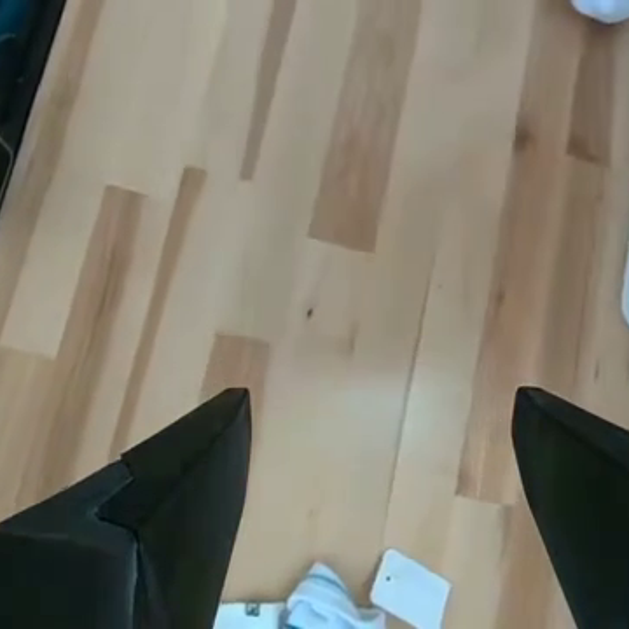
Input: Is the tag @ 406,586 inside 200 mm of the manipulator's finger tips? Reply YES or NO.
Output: NO
